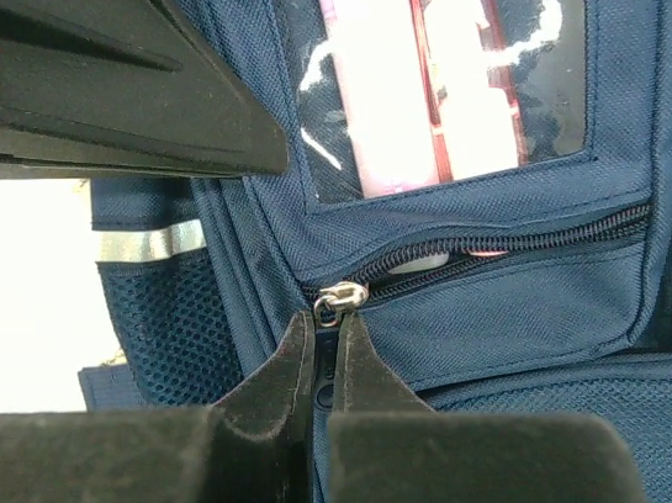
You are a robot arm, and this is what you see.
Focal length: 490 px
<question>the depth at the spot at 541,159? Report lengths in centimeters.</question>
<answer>around 13.5 cm</answer>
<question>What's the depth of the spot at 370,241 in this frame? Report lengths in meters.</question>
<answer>around 0.145 m</answer>
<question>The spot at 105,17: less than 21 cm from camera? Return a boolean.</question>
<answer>true</answer>
